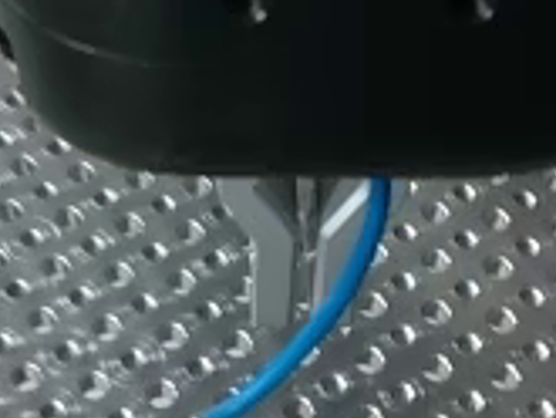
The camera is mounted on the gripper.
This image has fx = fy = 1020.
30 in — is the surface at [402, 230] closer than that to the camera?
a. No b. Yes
b
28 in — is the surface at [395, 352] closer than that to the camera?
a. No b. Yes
b
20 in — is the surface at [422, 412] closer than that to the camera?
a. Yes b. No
a
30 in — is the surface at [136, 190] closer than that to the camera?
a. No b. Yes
b
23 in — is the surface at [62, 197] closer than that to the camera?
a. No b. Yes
b
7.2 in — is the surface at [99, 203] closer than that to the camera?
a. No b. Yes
a
